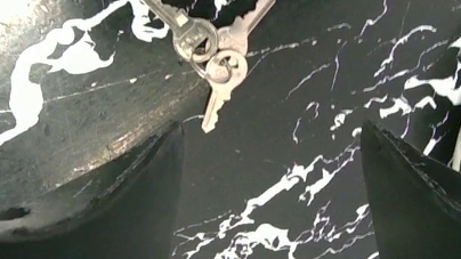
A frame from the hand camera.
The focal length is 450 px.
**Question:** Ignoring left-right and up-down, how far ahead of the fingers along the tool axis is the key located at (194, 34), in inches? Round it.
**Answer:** About 2 in, forward only.

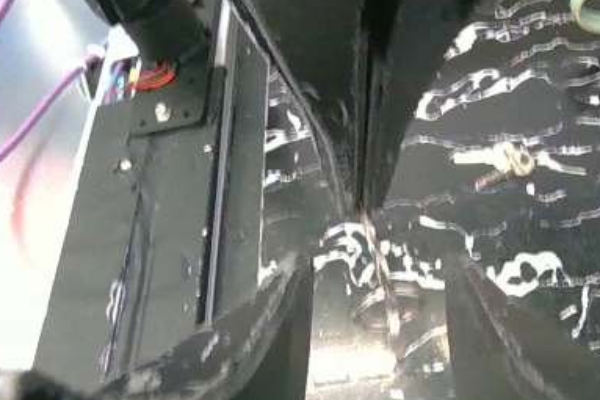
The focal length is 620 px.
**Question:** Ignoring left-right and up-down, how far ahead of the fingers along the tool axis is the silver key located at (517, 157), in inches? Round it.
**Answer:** About 8 in, forward only.

